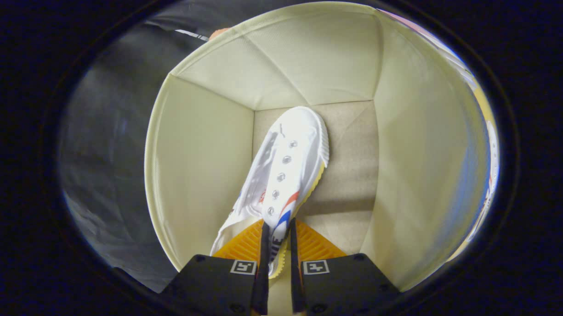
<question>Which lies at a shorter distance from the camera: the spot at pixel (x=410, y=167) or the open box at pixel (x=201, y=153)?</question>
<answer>the spot at pixel (x=410, y=167)</answer>
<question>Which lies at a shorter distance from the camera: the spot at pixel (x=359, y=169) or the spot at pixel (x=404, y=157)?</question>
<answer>the spot at pixel (x=404, y=157)</answer>
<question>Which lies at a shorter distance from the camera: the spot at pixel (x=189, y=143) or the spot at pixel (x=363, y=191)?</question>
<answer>the spot at pixel (x=189, y=143)</answer>
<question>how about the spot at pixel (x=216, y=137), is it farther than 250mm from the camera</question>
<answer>no</answer>
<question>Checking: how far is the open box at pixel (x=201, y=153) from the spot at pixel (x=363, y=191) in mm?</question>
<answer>roughly 206mm</answer>
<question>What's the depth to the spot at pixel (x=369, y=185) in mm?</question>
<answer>roughly 167mm</answer>
